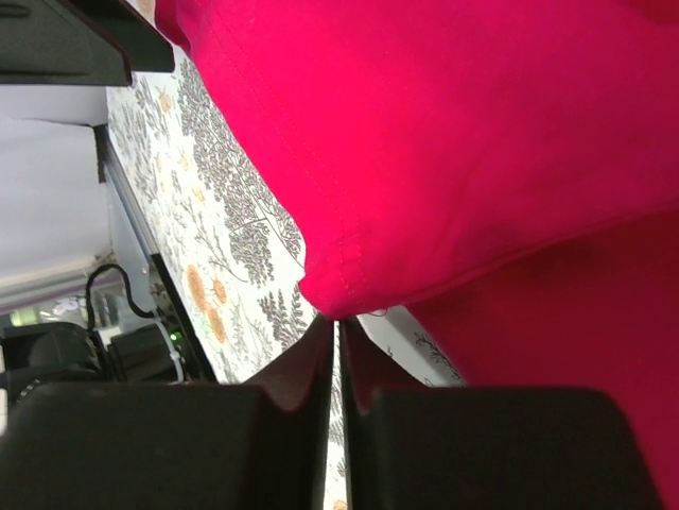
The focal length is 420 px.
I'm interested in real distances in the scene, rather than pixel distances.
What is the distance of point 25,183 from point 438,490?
24.62 inches

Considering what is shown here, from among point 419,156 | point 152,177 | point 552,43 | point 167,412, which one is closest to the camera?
point 167,412

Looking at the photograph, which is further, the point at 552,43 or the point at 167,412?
the point at 552,43

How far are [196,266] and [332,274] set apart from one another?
0.229 m

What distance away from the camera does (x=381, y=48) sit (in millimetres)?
106

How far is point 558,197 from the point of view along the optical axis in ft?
0.258

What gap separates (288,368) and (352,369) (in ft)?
0.045

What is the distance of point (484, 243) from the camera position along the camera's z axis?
0.093 m

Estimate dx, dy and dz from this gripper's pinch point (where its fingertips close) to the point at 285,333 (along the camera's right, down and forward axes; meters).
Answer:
(-0.028, 0.020, 0.076)

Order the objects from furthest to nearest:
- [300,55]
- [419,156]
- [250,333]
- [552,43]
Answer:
1. [250,333]
2. [300,55]
3. [419,156]
4. [552,43]

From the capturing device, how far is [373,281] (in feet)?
0.380

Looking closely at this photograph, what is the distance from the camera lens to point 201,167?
0.267 m

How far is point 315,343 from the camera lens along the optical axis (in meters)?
0.104

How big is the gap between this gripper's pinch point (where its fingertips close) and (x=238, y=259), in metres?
0.122

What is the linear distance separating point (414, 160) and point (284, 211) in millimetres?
99

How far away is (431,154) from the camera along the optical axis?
101 millimetres

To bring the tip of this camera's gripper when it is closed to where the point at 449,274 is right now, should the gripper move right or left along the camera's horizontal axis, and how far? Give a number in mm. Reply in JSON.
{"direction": "right", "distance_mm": 28}

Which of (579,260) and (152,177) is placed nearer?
(579,260)

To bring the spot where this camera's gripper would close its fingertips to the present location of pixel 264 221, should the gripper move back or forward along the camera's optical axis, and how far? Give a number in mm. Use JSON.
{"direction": "forward", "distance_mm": 64}

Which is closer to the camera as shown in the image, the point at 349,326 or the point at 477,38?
the point at 477,38

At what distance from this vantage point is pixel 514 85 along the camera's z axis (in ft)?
0.265

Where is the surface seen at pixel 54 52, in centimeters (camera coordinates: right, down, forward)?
(-10.5, -7.6, 15.2)

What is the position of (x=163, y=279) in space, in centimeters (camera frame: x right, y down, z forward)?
(-17.7, 2.0, 41.7)

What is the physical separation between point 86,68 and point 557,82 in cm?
16.2

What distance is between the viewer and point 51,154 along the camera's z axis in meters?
0.492

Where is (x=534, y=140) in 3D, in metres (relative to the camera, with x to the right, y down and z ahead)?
(0.038, -0.023, 0.080)

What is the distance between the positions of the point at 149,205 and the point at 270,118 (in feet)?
0.986
